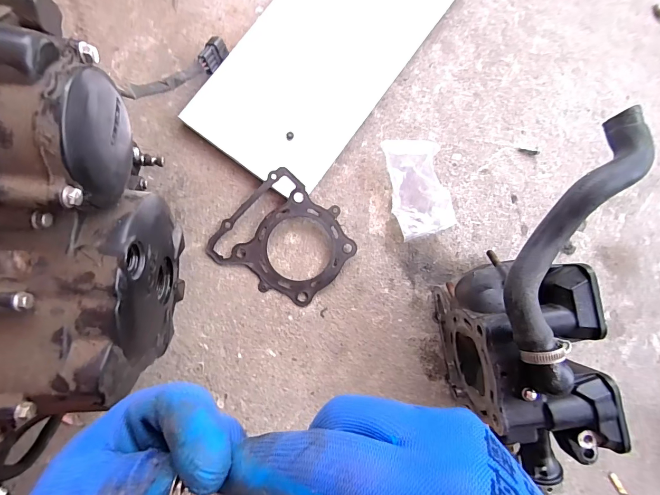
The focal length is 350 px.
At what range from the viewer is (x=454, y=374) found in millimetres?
413

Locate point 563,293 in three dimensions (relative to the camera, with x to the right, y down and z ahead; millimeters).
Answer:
(207, 41, 310)

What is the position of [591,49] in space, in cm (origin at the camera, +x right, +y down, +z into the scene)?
(35.8, -27.2, 48.0)

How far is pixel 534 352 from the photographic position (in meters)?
0.275

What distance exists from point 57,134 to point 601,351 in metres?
0.600

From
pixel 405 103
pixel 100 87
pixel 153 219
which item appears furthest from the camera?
pixel 405 103

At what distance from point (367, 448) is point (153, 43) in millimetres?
479

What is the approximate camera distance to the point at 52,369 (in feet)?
0.634

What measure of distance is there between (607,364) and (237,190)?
0.528 meters

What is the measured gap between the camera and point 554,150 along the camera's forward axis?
0.474 metres

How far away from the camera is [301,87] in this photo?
43.0 cm

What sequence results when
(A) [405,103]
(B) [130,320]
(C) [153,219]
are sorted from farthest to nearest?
(A) [405,103], (C) [153,219], (B) [130,320]

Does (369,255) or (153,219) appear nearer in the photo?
(153,219)

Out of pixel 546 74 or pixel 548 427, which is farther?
pixel 546 74

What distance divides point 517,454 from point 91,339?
357 millimetres

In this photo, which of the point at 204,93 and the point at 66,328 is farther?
the point at 204,93

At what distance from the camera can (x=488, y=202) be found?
18.16 inches

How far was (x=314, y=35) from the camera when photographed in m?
0.429

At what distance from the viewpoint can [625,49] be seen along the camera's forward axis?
48.4 centimetres

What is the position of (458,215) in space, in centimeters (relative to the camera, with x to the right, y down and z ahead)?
(16.7, -4.2, 45.7)

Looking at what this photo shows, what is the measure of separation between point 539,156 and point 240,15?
424mm

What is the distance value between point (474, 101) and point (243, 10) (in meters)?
0.313

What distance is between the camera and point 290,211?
1.361 feet
